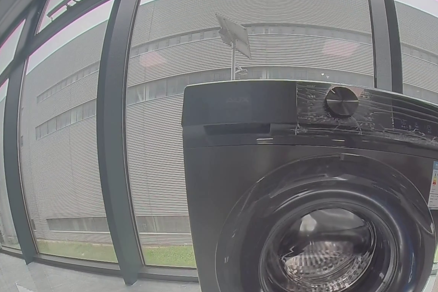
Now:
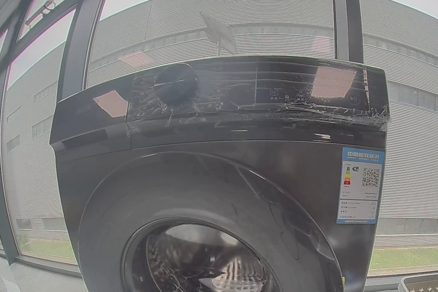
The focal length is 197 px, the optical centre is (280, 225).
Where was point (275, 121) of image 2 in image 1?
[403, 141]
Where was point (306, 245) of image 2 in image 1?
[420, 222]
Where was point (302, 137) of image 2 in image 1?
[415, 153]
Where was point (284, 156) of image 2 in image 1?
[405, 164]
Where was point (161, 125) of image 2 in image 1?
[328, 131]
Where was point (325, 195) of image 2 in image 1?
[422, 191]
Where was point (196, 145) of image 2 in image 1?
[353, 151]
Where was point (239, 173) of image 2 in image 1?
[393, 174]
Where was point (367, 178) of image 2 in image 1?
out of view
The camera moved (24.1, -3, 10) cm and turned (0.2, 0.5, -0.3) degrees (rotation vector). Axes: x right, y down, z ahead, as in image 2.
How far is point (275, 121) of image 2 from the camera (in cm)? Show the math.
Same point in image 1: (403, 141)
Lens distortion: too large to triangulate
Estimated depth ≈ 22.8 cm
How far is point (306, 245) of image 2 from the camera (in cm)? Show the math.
Same point in image 1: (420, 222)
Lens distortion: too large to triangulate
Estimated depth ≈ 24.4 cm
